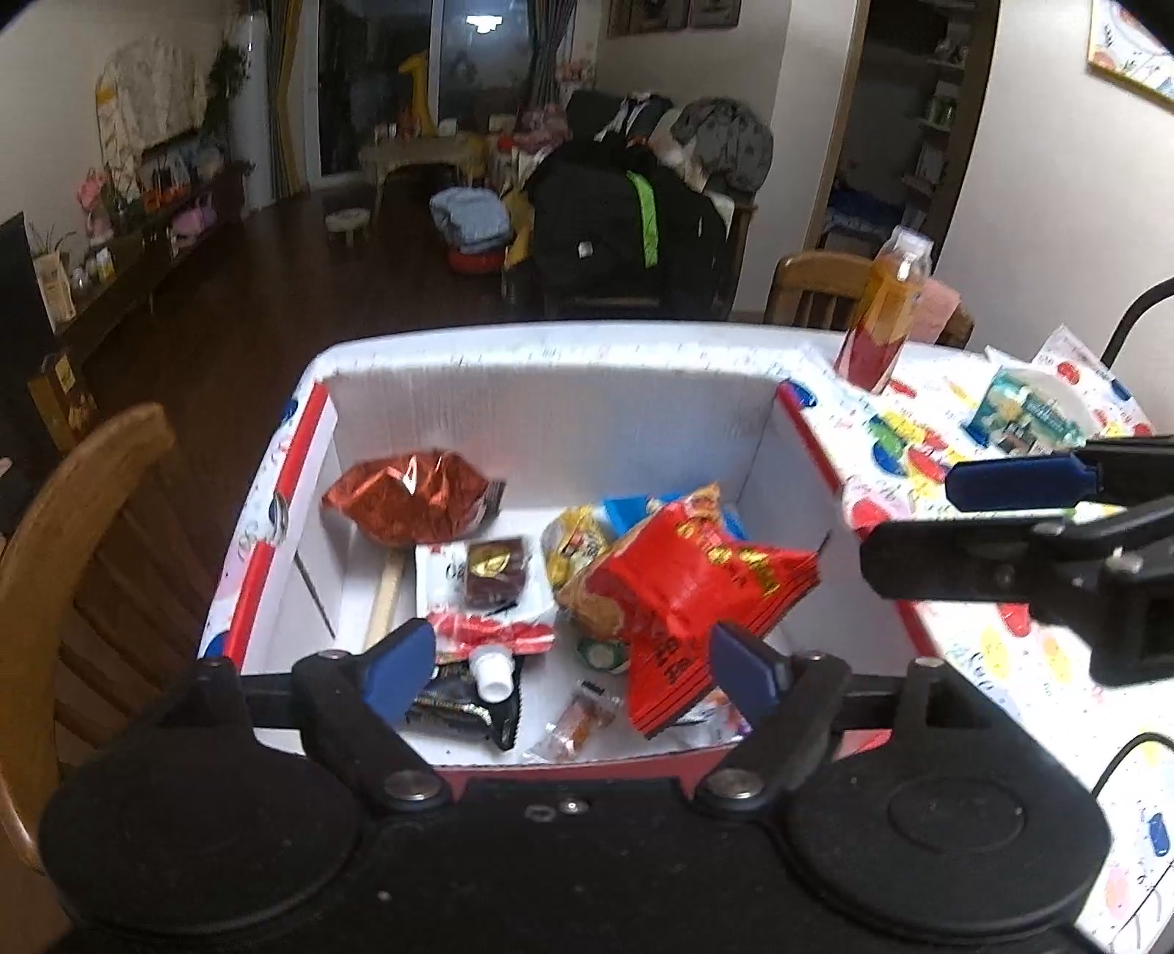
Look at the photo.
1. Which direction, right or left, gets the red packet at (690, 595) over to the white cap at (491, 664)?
left
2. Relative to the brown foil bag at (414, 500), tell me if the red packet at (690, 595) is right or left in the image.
right
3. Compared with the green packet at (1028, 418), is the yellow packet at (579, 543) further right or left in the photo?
left
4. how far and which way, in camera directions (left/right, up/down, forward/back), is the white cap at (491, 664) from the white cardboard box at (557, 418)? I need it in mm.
28 left, 124 down, 79 back
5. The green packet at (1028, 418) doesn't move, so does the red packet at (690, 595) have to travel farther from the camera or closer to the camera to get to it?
farther
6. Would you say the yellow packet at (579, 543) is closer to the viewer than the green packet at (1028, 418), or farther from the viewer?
closer
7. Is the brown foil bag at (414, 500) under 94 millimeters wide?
Yes
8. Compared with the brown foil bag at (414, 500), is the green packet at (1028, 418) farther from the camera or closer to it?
farther
